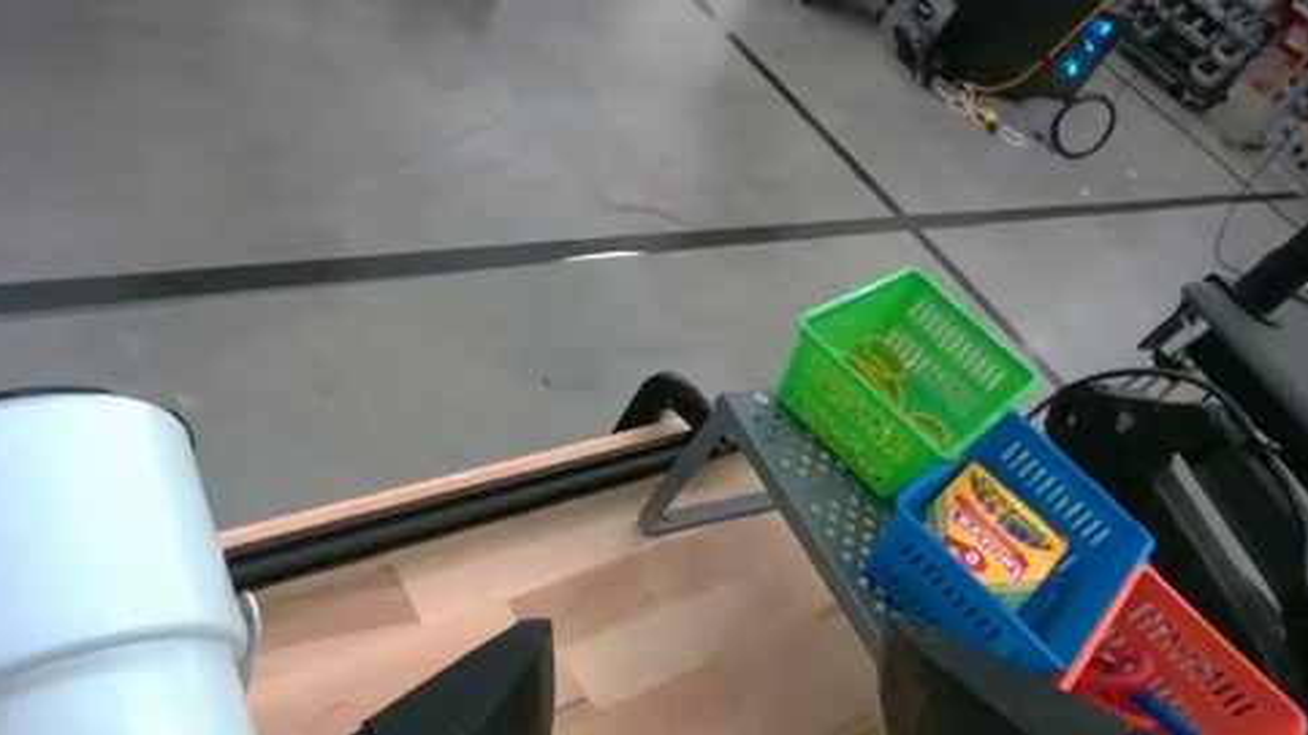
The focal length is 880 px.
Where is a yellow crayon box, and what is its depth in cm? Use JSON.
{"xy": [1008, 546], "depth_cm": 47.7}
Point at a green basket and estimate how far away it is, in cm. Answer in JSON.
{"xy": [937, 381], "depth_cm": 58.0}
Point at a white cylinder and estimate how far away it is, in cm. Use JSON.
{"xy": [69, 625], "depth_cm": 27.4}
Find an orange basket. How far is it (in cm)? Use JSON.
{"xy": [1208, 692], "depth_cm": 51.4}
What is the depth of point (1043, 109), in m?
4.652
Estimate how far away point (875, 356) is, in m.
0.575
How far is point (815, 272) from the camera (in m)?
2.713
